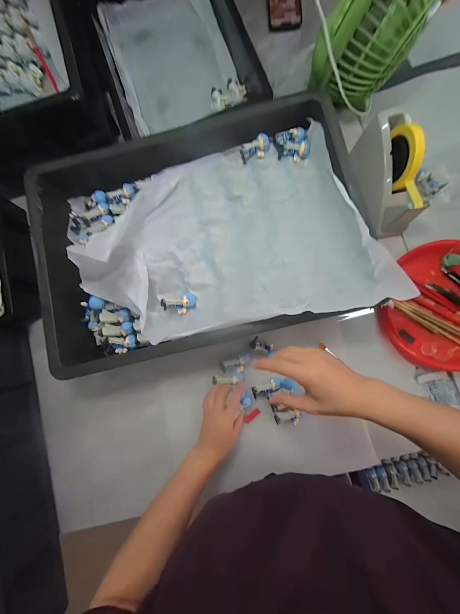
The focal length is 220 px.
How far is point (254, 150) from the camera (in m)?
0.439
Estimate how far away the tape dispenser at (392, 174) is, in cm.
44.2
